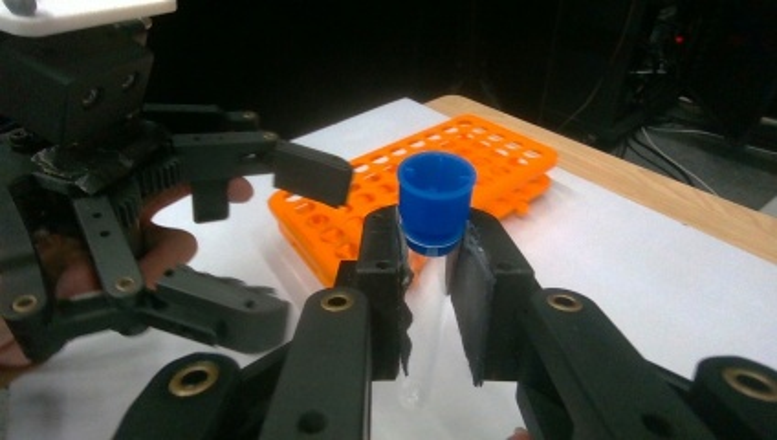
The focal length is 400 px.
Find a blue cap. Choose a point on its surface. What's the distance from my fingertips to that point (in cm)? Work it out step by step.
Where the fingertips would meet: pixel (419, 242), depth: about 11.2 cm
Blue cap: pixel (435, 173), depth: about 7.7 cm
Forward = object depth - fingertip depth = 7.7 - 11.2 = -3.5 cm
Right of the fingertips: about 0.0 cm
Down from the fingertips: about -1.5 cm
Total distance = sqrt(forward^2 + right^2 + down^2) = sqrt((-3.5)^2 + 0.0^2 + (-1.5)^2) = 3.8 cm
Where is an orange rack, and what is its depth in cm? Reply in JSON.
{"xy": [510, 160], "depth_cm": 36.3}
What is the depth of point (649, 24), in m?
1.506
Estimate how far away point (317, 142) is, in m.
0.519
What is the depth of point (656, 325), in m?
0.272
